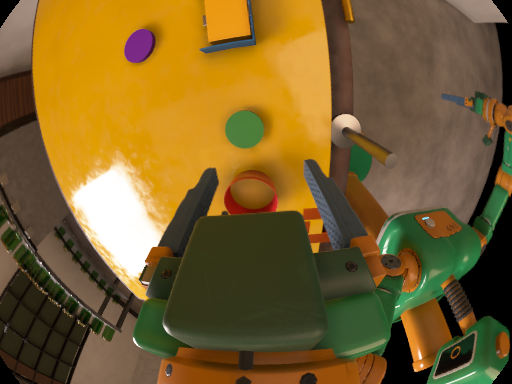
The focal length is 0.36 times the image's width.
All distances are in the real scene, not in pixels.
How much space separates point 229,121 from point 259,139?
2.47 inches

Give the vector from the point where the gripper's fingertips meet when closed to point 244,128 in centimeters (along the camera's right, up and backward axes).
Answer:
(-2.4, 9.3, -14.3)

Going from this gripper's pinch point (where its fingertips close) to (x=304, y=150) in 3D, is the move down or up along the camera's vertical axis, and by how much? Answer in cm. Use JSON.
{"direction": "up", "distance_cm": 6.0}

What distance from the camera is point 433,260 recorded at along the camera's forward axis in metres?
0.204

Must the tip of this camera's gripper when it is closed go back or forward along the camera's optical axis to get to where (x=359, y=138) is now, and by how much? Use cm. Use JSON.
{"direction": "forward", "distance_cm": 7.4}

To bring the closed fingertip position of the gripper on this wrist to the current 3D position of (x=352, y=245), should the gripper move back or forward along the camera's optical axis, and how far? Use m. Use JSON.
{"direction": "back", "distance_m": 0.094}

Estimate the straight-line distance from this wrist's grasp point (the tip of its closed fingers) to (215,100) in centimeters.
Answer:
20.7

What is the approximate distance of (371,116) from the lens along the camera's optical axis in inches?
36.52

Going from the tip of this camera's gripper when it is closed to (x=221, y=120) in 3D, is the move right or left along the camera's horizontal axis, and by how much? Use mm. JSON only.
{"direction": "left", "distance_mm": 67}

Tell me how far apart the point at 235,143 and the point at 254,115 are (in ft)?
0.204

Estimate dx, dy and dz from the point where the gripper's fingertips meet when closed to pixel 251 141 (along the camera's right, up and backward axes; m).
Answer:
(-0.012, 0.072, -0.154)

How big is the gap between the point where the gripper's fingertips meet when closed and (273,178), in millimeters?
203

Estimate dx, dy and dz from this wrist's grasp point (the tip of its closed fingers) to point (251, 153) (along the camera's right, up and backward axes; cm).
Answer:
(-1.3, 5.4, -17.6)

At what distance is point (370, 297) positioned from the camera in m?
0.042

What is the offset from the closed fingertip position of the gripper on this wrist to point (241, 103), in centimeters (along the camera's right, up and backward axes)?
(-2.9, 13.7, -12.9)

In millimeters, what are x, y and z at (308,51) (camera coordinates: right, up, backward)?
(89, 239, -238)

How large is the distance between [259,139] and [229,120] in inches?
2.51

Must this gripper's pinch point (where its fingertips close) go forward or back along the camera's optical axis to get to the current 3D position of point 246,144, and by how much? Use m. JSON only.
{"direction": "forward", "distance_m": 0.158}

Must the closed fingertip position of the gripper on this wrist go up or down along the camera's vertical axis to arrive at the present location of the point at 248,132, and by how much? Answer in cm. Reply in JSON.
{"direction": "up", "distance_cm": 8.6}

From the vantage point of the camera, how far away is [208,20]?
0.648 ft
